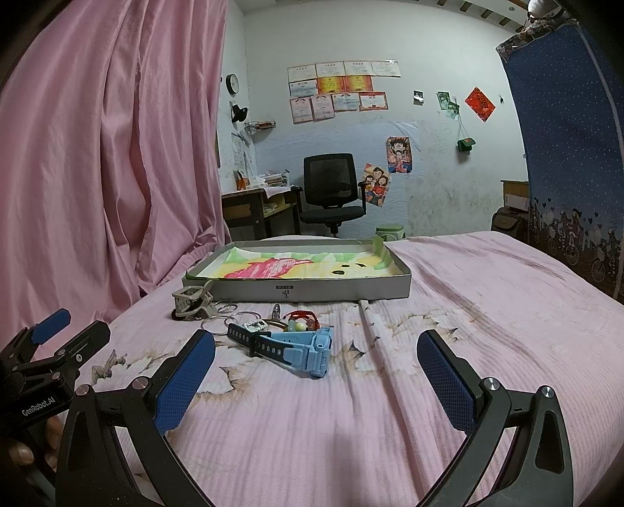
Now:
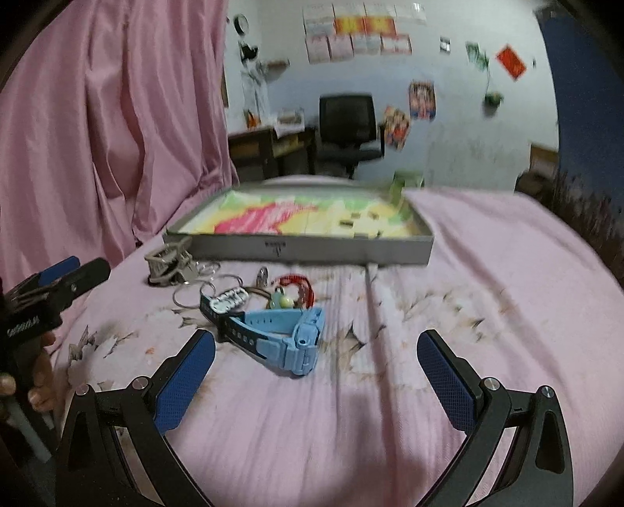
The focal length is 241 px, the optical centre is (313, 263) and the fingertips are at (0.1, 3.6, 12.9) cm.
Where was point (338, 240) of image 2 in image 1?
[335, 280]
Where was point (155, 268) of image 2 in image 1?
[181, 304]
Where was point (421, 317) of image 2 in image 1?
[407, 331]
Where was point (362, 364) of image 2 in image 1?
[364, 365]
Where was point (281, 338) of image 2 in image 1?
[303, 345]
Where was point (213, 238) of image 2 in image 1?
[230, 282]
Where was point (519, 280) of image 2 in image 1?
[488, 297]
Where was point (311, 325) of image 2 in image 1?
[325, 335]
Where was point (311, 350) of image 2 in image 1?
[326, 352]
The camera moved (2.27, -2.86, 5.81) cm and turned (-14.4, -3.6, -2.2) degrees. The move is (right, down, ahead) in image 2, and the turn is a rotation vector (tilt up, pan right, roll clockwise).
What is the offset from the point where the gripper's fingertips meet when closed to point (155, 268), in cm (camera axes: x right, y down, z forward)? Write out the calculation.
In image 1: (181, 304)
Lens distortion: too large to triangulate
Estimated depth ≈ 21.8 cm
Right of the camera ≈ -17.1 cm
Down from the camera ≈ 0.5 cm
From the fingertips = (right, down, depth) - fingertips = (-17.1, 0.5, 21.8) - (0.1, 3.6, 12.9) = (-17.2, -3.1, 8.9) cm
Is that point where the fingertips would close? no
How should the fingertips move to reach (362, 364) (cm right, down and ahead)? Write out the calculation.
In image 1: (364, 365)
Lens distortion: small
Corrected for the turn = (364, 365) rotated by (14.4, 3.6, 2.2) degrees = (373, 302)
Disparity in y = 302 - 364 = -62 px
Pixels from centre = 302 - 263 = 39 px
Depth = (focal length * move down - pixels from centre * move ahead) / disparity = (241 * (-2.86) - 39 * 5.81) / (-62) = (-689.26 - 226.59) / (-62) = -915.85 / (-62) = 14.8 cm
Right of the camera ≈ 3.2 cm
Down from the camera ≈ 6.7 cm
From the fingertips = (right, down, depth) - fingertips = (3.2, 6.7, 14.8) - (0.1, 3.6, 12.9) = (3.1, 3.1, 1.9) cm
Is that point where the fingertips would close? no
